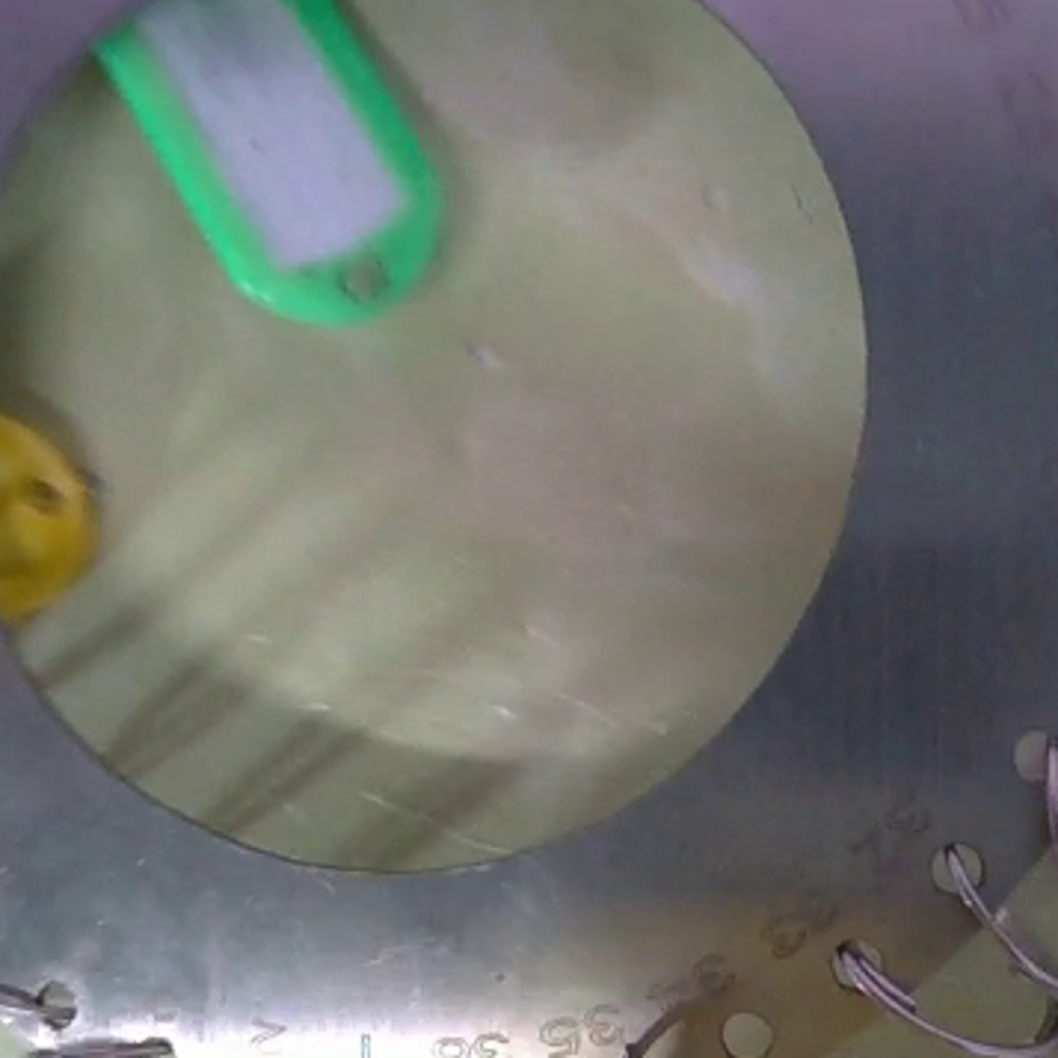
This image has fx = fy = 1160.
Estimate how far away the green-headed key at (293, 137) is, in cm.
11.4
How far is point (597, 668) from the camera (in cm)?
11.6
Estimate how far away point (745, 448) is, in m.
0.11
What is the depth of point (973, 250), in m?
0.10
